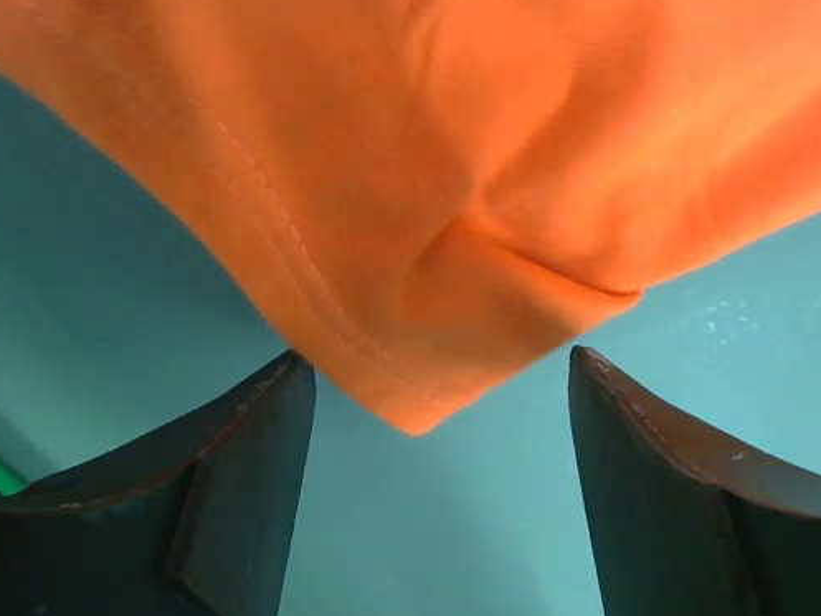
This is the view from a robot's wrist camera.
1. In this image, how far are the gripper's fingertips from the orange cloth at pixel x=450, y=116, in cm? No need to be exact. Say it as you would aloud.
Six centimetres
